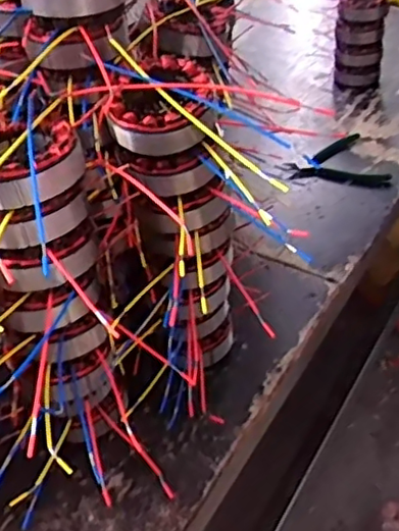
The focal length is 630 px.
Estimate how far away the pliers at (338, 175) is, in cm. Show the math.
Opposite edges: (287, 165), (392, 177)
True span parallel to the image plane ≈ 16.1 cm
Span in pixels = √((392 - 287)² + (177 - 165)²) = 106 px
Depth = focal length · true span / span in pixels = 630 · 16.1 / 106 = 95.7 cm
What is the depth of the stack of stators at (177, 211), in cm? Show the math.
Opposite edges: (150, 57), (209, 368)
True span parallel to the image plane ≈ 29.1 cm
Span in pixels = √((209 - 150)² + (368 - 57)²) = 317 px
Depth = focal length · true span / span in pixels = 630 · 29.1 / 317 = 57.8 cm
